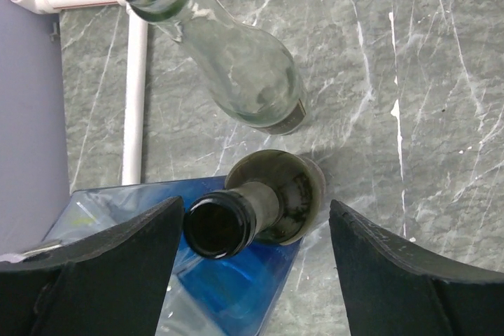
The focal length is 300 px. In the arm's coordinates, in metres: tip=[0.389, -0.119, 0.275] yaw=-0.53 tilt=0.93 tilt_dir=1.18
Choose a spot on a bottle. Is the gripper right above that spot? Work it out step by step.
Bottle: pixel (243, 59)
Going straight down, the gripper lands at: (256, 205)
Offset right in the picture ~ -0.020 m
Offset up in the picture ~ 0.093 m
Picture right, in the arm's axes = (cos(yaw), sin(yaw)) = (cos(-0.53), sin(-0.53)) = (0.863, -0.506)
Picture up, in the arm's axes = (-sin(yaw), cos(yaw)) = (0.506, 0.863)
Move = offset right * picture right + offset up * picture up = -0.020 * (0.863, -0.506) + 0.093 * (0.506, 0.863) = (0.030, 0.090) m
Goal = tip + move = (0.389, -0.119) + (0.030, 0.090) = (0.419, -0.029) m
Length of the move = sqrt(0.030**2 + 0.090**2) = 0.095 m
Lined up (within 0.02 m)? 0.095 >= 0.02, so no
